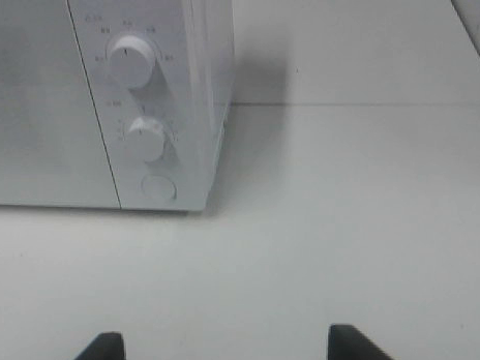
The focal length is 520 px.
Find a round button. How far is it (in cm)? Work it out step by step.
Location: (130, 54)
Endpoints: (108, 61), (155, 61)
Apparent size = 155 - 108 = 47 px
Real size ≈ 3.7 cm
Distance from the camera = focal length * real size / apparent size = 520 * 3.7 / 47 = 40.9 cm
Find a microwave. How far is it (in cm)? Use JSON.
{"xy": [34, 102], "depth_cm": 46.4}
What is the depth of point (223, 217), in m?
0.546
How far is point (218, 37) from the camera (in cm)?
57.0
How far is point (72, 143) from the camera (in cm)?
49.1
